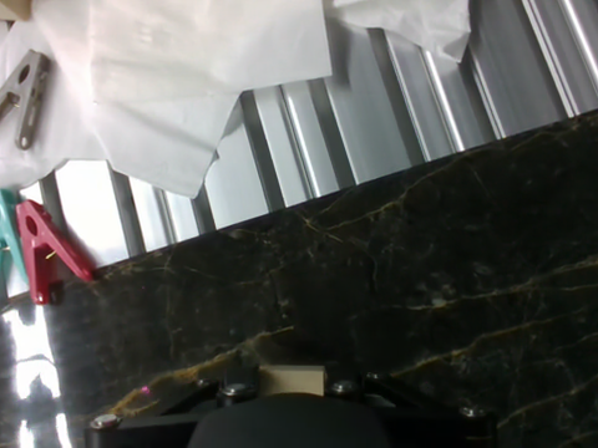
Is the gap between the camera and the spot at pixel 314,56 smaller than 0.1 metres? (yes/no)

no

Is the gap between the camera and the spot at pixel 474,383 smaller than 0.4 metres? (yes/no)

yes

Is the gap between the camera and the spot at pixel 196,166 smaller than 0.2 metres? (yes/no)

no

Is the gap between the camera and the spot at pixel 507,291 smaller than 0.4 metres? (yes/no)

yes

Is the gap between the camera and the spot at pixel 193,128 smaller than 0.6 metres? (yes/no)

yes

